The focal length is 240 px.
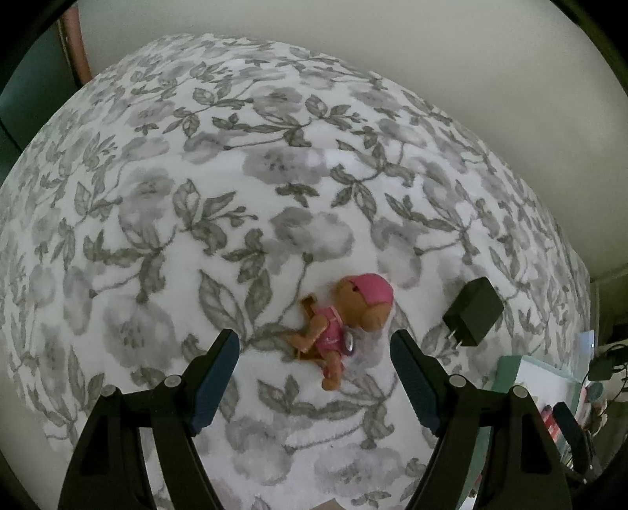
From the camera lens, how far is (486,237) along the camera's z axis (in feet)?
0.714

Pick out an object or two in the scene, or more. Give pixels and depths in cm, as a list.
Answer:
- black charger (473, 312): 16.3 cm
- bed (195, 195): 17.6 cm
- doll (343, 322): 14.9 cm
- tray (506, 373): 16.3 cm

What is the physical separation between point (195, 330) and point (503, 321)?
0.290m

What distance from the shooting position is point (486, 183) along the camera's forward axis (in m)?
0.250

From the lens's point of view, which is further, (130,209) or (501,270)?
(501,270)

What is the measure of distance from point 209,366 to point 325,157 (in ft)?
0.632

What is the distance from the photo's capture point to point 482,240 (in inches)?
8.48

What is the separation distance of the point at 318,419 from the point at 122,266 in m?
0.190

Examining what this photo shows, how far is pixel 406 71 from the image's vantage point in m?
0.279

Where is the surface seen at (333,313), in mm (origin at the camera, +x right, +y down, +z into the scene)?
(12, 27, 149)

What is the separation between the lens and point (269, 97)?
0.228m

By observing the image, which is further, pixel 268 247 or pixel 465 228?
pixel 465 228

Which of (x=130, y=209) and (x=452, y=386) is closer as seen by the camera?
(x=452, y=386)

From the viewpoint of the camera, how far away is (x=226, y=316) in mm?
157

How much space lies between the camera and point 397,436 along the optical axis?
0.150 meters

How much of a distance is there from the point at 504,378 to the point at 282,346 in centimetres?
21.4

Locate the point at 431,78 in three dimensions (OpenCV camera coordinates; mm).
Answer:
(196, -317, 268)

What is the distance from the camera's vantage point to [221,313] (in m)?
0.157
